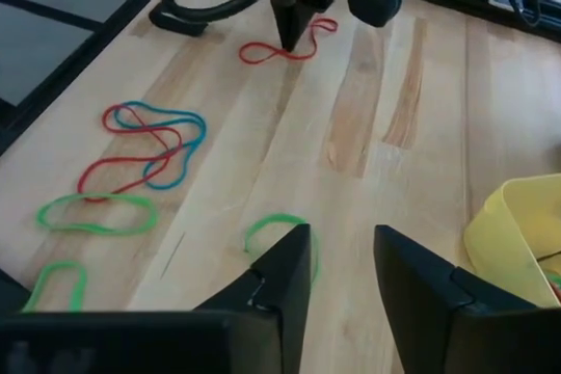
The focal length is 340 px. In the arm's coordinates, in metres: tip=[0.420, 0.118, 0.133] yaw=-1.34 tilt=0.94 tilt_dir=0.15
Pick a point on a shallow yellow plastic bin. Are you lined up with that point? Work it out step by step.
Shallow yellow plastic bin: at (554, 212)
Spot straight below the gripper: (308, 327)
Error right in the picture ≈ 0.221 m
Error up in the picture ≈ 0.102 m
Picture right, in the arm's axes = (cos(yaw), sin(yaw)) = (cos(-1.34), sin(-1.34)) = (0.229, -0.973)
Picture up, in the arm's axes = (-sin(yaw), cos(yaw)) = (0.973, 0.229)
Move = error right * picture right + error up * picture up = 0.221 * (0.229, -0.973) + 0.102 * (0.973, 0.229) = (0.150, -0.192) m
New position = tip + move = (0.420, 0.118) + (0.150, -0.192) = (0.570, -0.074) m
Length of the move = sqrt(0.150^2 + (-0.192)^2) = 0.244 m
Lined up (within 0.02 m)? 0.244 >= 0.02, so no
